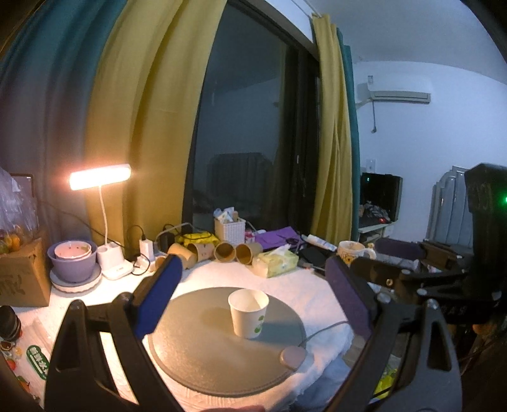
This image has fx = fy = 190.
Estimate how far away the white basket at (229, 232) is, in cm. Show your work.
Physical size ≈ 11.8 cm
Edge pixels: (214, 233), (244, 232)
Size in pixels = √((244 - 214)² + (233 - 232)²) = 30 px
Distance = focal length × physical size / size in pixels = 190 × 11.8 / 30 = 74.7 cm
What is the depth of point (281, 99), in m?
1.19
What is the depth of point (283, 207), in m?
1.37
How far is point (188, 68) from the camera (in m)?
0.50
